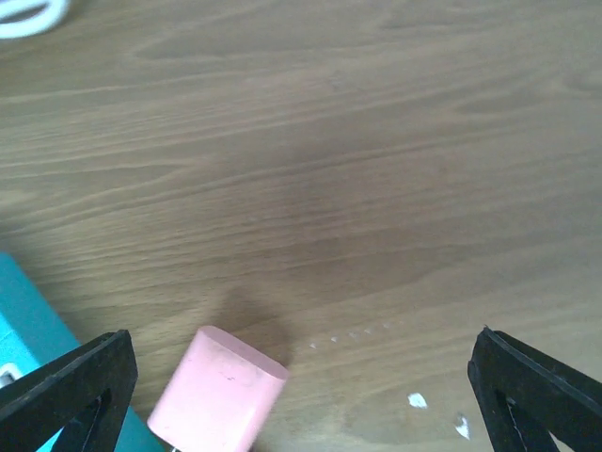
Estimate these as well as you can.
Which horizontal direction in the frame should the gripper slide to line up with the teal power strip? left
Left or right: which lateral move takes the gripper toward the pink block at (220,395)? left
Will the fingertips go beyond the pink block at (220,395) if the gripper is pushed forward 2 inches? yes
